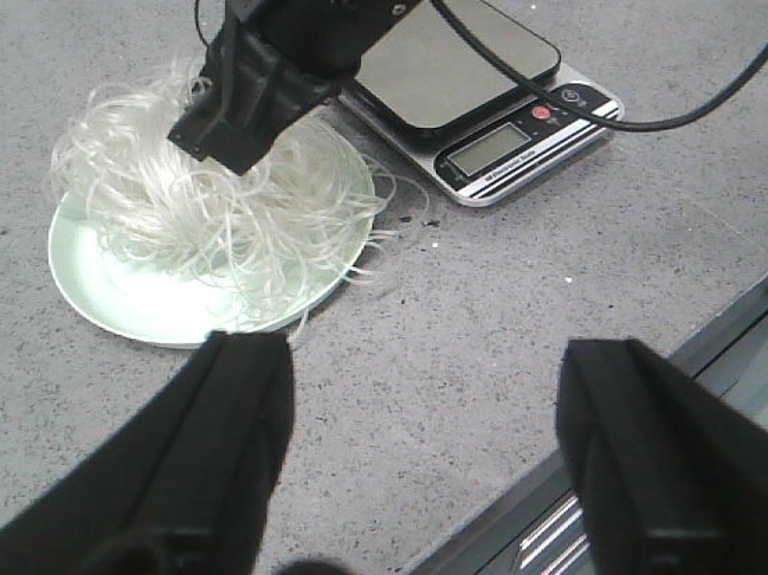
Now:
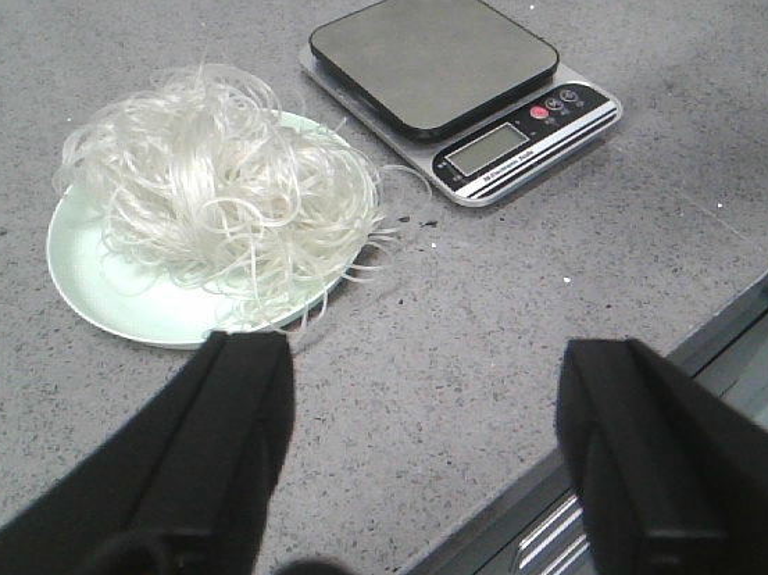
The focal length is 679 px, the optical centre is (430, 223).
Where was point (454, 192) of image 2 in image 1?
[456, 192]
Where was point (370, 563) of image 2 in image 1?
[372, 563]
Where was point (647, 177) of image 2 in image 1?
[649, 177]
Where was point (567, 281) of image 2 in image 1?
[569, 281]
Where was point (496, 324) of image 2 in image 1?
[498, 324]
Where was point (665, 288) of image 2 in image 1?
[668, 288]
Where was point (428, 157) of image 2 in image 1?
[430, 157]
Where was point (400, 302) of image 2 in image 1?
[402, 301]
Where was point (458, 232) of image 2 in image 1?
[460, 232]
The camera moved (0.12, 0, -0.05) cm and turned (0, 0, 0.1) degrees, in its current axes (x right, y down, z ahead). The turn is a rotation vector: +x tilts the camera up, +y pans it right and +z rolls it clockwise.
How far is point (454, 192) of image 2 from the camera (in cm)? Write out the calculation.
Same point in image 1: (456, 192)
Lens distortion: small
Corrected for the turn = (456, 192) rotated by (0, 0, -0.1) degrees = (456, 192)
Parallax in x = 456 − 454 = 2 px, too small to triangulate
Estimated depth ≈ 40.8 cm
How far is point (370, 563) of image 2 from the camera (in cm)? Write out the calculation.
Same point in image 1: (372, 563)
Lens distortion: small
Corrected for the turn = (372, 563) rotated by (0, 0, -0.1) degrees = (373, 563)
Parallax in x = 373 − 370 = 3 px, too small to triangulate
Estimated depth ≈ 29.1 cm
